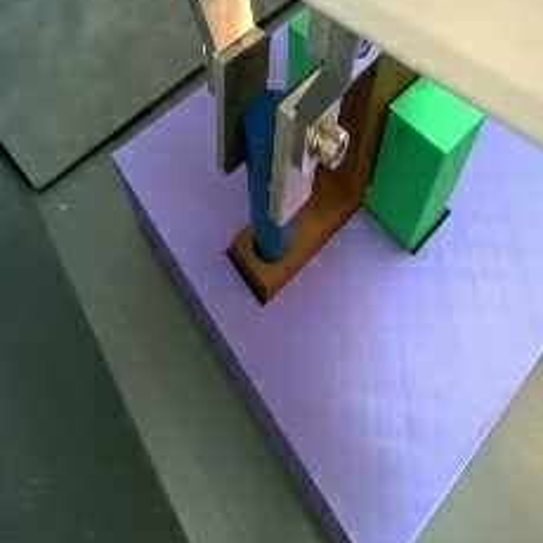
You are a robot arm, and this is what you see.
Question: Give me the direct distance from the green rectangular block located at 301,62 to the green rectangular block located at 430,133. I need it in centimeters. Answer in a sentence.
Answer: My estimate is 8 centimetres.

